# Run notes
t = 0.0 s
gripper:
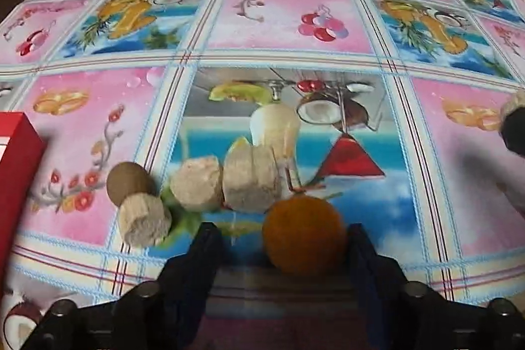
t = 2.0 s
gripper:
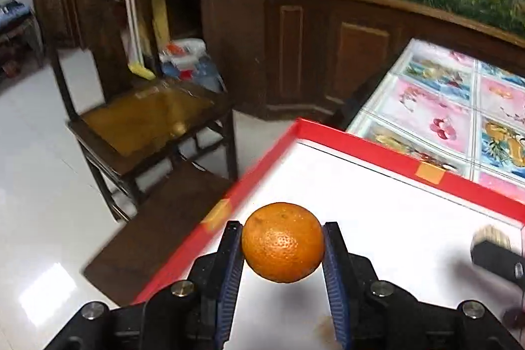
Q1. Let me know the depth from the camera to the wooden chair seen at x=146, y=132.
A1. 78.2 cm

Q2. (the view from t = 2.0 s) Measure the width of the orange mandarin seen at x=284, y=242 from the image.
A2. 2.9 cm

